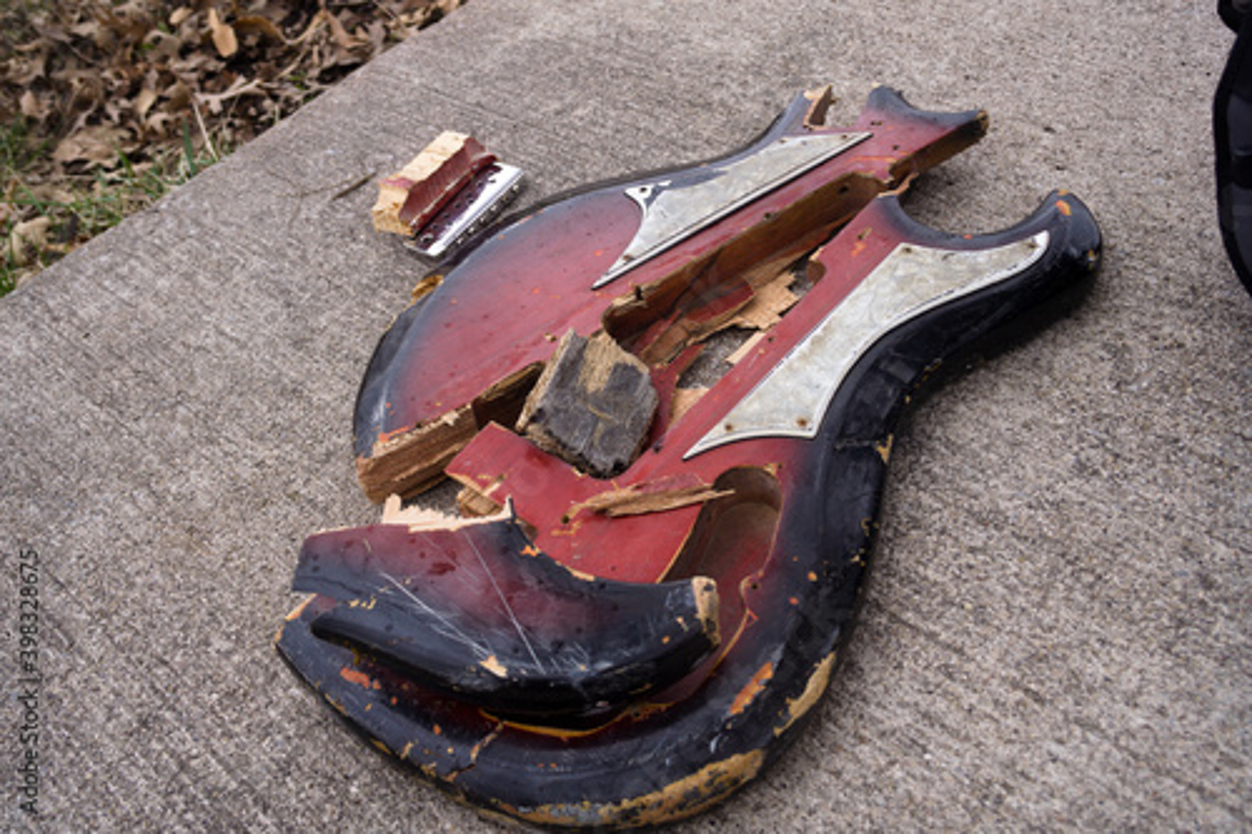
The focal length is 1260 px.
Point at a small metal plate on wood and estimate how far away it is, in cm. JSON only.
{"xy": [469, 211], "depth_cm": 76.1}
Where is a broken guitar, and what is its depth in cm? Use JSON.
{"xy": [639, 472], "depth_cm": 57.2}
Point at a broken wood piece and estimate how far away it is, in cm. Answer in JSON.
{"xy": [649, 499], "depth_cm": 55.7}
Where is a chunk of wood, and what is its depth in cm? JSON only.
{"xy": [592, 406], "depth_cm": 59.0}
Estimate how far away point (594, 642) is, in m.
0.494
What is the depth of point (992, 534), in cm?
58.2
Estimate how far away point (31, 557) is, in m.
0.650
